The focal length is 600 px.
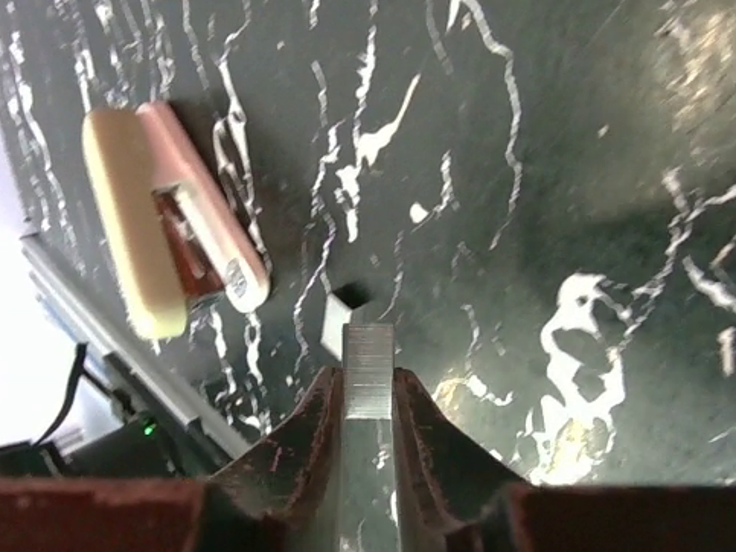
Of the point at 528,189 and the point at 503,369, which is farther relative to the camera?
the point at 503,369

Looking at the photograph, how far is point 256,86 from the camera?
0.223 metres

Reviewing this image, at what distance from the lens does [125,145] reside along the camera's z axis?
25.5 cm

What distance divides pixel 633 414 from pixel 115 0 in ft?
0.915

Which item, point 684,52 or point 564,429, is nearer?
point 684,52

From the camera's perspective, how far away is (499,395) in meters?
0.182

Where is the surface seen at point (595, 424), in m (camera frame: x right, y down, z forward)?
(0.062, 0.040, 0.159)

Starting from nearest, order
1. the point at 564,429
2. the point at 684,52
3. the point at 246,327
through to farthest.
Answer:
the point at 684,52 < the point at 564,429 < the point at 246,327

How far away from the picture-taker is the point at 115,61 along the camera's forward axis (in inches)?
12.01

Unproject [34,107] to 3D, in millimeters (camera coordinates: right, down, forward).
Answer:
(-237, -119, 431)

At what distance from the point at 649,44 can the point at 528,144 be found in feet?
0.116

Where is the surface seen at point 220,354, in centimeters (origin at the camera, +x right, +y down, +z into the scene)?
(-8.3, 4.4, 33.6)

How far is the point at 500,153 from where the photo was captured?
6.03 inches

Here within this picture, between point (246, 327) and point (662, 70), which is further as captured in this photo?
point (246, 327)

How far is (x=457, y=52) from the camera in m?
0.153

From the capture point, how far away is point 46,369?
708mm

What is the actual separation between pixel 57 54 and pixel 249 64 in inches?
8.07

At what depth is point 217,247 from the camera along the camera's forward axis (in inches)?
10.26

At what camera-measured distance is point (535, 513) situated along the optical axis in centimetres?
3.4

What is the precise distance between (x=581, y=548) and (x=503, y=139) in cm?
13.2

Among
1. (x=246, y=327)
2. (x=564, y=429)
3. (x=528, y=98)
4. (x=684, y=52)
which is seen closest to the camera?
(x=684, y=52)

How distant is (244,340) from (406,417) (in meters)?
0.211

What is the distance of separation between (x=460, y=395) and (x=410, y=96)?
3.75 inches
